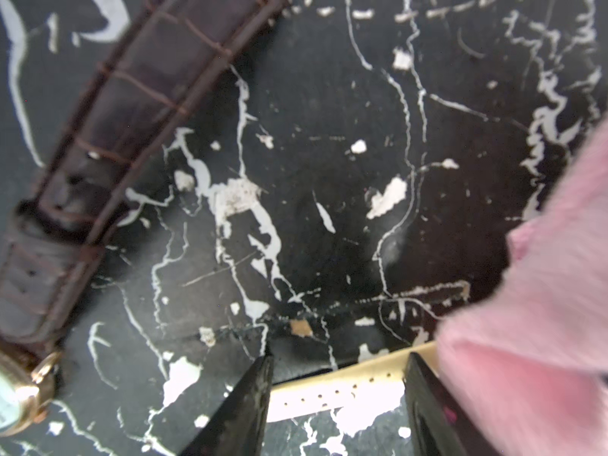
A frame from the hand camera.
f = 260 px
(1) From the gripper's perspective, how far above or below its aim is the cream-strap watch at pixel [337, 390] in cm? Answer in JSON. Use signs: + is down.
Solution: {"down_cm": 0.8}
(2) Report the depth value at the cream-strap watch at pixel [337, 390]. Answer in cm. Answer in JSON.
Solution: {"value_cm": 9.6}
